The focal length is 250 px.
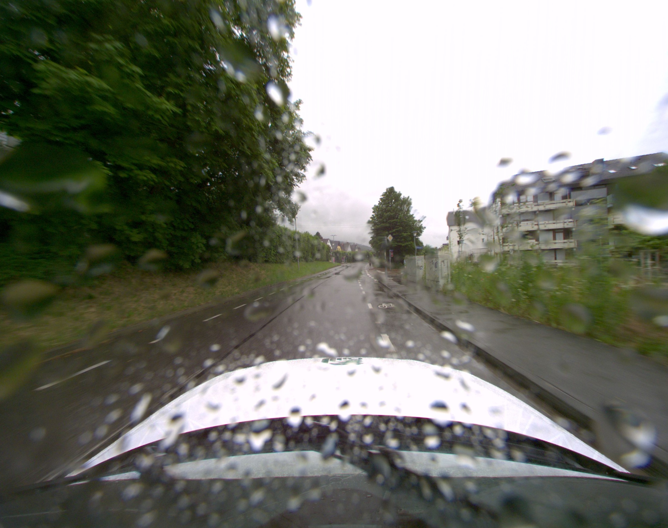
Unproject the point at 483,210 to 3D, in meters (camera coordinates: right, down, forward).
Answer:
(6.67, -2.38, 11.54)

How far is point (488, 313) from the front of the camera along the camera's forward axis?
6.15 m

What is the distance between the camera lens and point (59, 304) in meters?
6.25

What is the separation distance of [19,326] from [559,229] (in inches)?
1895

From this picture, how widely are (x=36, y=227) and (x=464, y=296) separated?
12.6m

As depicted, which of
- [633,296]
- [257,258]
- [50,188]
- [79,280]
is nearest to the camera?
[633,296]

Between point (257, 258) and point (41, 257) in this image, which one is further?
point (257, 258)

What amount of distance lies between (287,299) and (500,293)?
7.51 m

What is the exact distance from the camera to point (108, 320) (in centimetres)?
624

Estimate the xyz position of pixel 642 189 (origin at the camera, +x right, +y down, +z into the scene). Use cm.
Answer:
(3829, -906, 3153)

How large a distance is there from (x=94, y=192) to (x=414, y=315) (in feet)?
31.0

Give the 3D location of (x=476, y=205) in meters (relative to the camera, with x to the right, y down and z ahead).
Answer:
(6.46, -2.65, 11.69)

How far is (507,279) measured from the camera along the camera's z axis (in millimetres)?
6915

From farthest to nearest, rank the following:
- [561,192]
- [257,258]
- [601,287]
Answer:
[561,192]
[257,258]
[601,287]

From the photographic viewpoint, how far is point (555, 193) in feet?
115

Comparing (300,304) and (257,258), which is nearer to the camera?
(300,304)

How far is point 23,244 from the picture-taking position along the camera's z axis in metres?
6.40

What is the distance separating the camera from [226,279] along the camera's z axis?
14.6 metres

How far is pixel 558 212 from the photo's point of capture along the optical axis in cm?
3486

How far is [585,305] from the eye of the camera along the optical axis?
4659mm

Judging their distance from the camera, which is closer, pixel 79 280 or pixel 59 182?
pixel 59 182

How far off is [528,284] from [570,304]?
1222 mm

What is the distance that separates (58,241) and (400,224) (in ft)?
146
